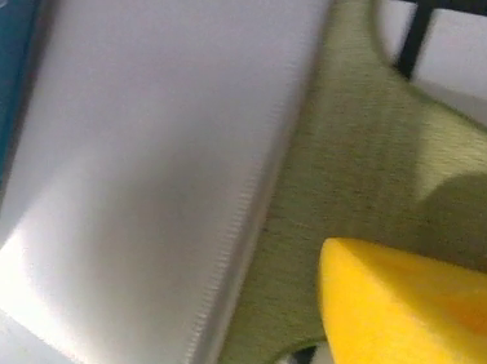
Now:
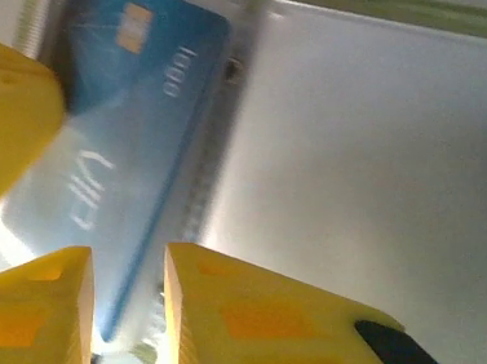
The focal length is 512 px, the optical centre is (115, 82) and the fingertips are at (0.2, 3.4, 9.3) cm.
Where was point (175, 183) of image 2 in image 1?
[18, 93]
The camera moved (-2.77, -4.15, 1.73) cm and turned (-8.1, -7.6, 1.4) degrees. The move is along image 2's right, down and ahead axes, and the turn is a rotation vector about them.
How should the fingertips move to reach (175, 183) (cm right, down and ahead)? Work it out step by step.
Same point in image 1: (18, 93)
Lens distortion: small
Corrected for the turn = (18, 93) rotated by (8.1, 7.6, -1.4) degrees = (86, 22)
Shift in y = 22 - 183 = -161 px
Pixels from centre = 22 - 82 = -60 px
Depth = (focal length * move down - pixels from centre * move ahead) / shift = (512 * (-4.15) - (-60) * 1.73) / (-161) = (-2124.8 - (-103.8)) / (-161) = -2021 / (-161) = 12.6 cm
Right of the camera = (x - centre x) * depth / focal length = (175 - 115) * 12.6 / 512 = 1.5 cm
Down from the camera = (y - centre y) * depth / focal length = (183 - 82) * 12.6 / 512 = 2.5 cm
Offset = (right, down, depth) - fingertips = (1.5, 2.5, 12.6) - (0.2, 3.4, 9.3) = (1.3, -0.9, 3.3) cm
Would the fingertips close on that exact spot? no
